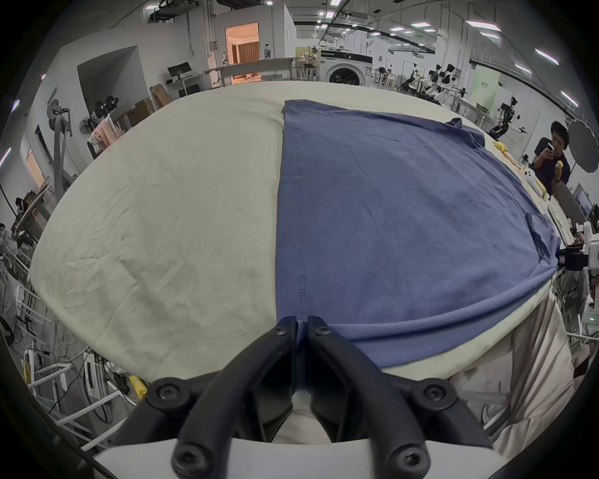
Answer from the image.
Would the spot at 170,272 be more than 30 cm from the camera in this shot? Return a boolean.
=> false
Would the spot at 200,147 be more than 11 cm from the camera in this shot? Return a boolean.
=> true
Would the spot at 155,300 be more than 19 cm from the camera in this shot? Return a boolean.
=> false
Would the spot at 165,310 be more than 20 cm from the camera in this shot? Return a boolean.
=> false
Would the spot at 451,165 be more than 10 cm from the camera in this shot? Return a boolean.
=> true
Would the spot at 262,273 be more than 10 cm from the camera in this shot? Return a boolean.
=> true
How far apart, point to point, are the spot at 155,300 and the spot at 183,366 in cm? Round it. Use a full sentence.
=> The straight-line distance between the spot at 155,300 and the spot at 183,366 is 6 cm.
